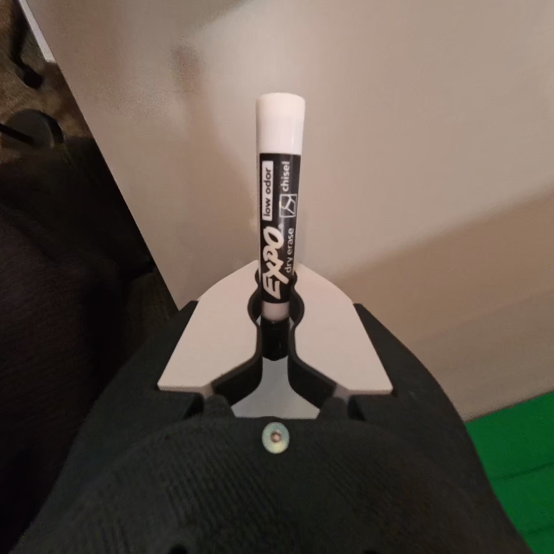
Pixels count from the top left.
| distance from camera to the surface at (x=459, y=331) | 18 centimeters |
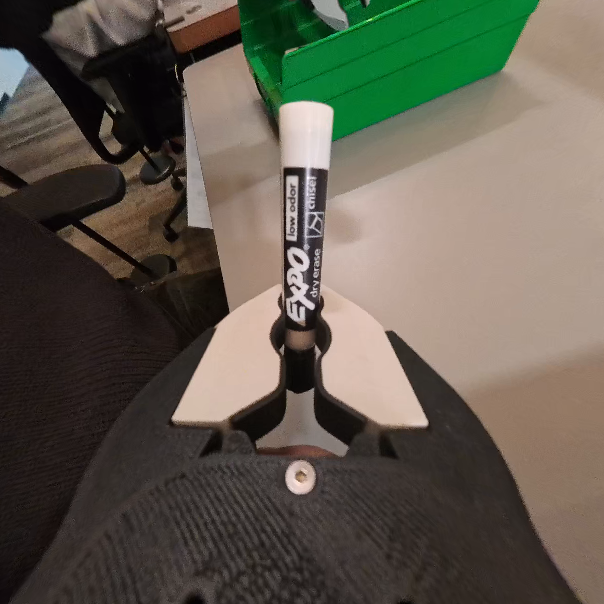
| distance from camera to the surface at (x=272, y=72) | 39 centimeters |
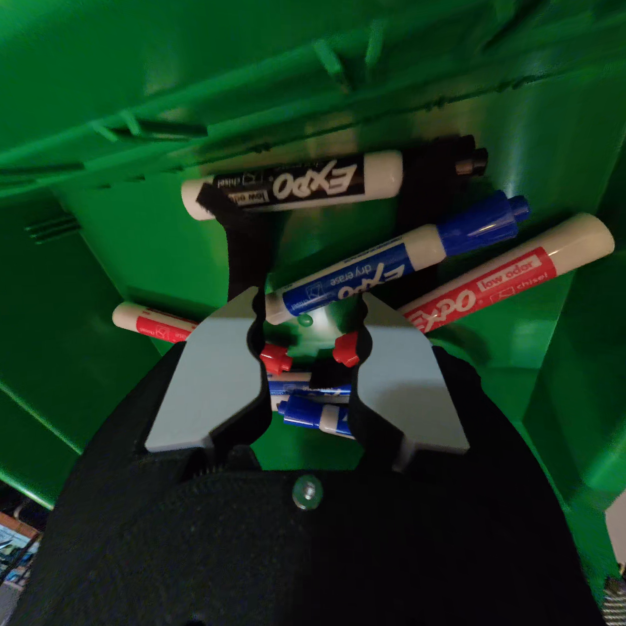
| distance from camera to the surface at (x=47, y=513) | 32 centimeters |
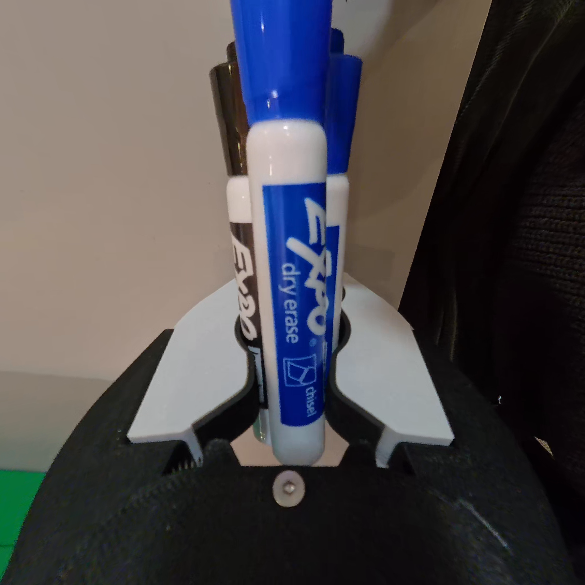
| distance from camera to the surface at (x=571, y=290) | 15 centimeters |
